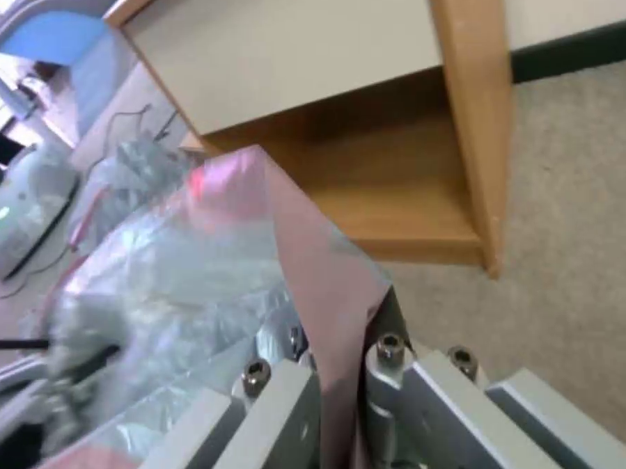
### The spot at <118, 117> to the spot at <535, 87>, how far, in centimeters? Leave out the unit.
215.8

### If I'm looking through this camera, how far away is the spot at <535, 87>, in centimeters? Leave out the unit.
61.3

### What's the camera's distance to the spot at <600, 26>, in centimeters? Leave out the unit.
55.5

